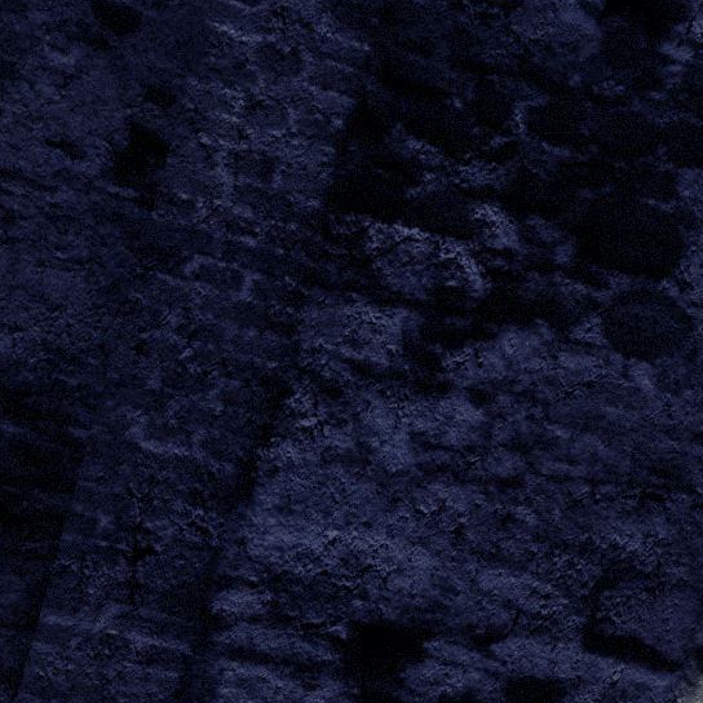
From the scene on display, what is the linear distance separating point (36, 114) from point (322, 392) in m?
1.81

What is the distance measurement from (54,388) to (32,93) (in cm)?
125

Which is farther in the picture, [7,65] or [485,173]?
[7,65]

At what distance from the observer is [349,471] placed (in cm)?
116

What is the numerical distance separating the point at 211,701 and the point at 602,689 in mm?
1150

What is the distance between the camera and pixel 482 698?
1166mm

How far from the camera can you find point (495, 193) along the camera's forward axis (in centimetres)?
118

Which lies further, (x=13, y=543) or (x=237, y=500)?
(x=13, y=543)

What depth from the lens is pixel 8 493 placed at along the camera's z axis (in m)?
1.86

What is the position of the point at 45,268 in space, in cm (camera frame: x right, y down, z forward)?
(-133, -36, 185)

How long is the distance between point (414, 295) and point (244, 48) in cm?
81

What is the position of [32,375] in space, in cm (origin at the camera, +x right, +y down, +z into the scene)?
(-140, 11, 186)

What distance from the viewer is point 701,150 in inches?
47.3

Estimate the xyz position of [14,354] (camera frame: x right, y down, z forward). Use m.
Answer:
(-1.47, 0.02, 1.85)

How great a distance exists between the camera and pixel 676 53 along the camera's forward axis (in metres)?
1.20

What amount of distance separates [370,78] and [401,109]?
12cm

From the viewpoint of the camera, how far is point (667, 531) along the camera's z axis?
1.19 meters

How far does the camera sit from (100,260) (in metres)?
1.86

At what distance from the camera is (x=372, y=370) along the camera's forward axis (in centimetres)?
117

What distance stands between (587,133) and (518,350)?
65 cm
